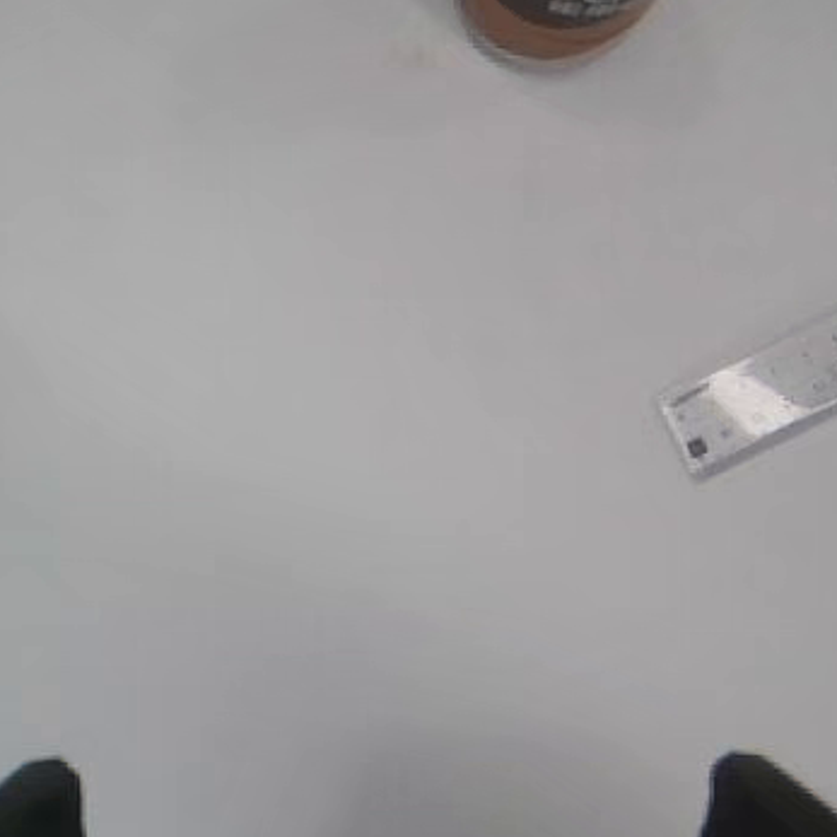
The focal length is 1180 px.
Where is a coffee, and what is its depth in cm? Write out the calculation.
Location: (531, 25)
Opposite edges: (471, 26), (630, 26)
Size in the image = 630 − 471 = 159 px
Real size ≈ 4.5 cm
Distance from the camera = focal length × real size ÷ size in the image = 1180 × 4.5 ÷ 159 = 33.4 cm
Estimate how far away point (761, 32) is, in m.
0.352
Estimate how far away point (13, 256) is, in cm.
34.2
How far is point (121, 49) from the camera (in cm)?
34.1
